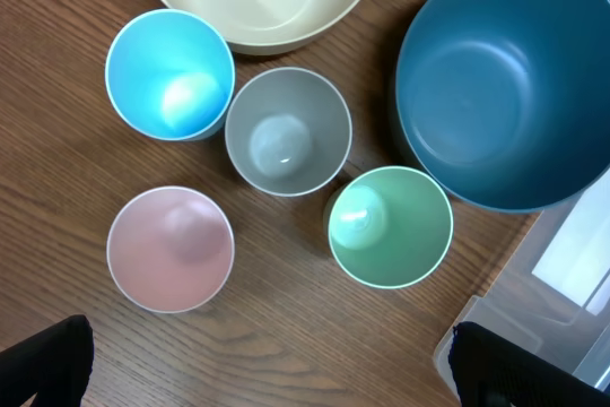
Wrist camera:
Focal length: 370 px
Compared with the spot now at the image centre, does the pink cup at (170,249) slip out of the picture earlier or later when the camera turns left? later
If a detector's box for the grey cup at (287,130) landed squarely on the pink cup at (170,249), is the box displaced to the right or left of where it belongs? left
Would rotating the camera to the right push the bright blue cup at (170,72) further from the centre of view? yes
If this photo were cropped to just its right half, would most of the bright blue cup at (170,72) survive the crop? no
